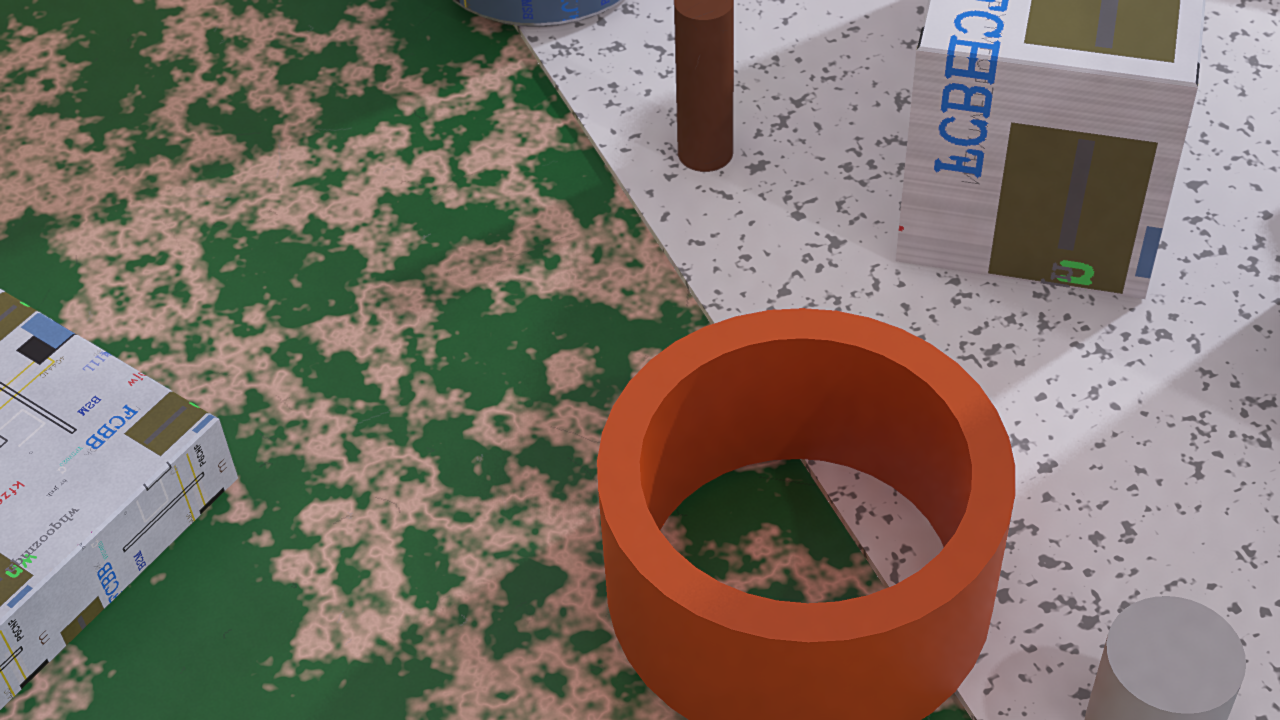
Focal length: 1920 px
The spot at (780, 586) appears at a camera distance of 47.8 centimetres.
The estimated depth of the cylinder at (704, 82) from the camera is 54.4 centimetres.
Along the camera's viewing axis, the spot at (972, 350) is 52.3 centimetres out.
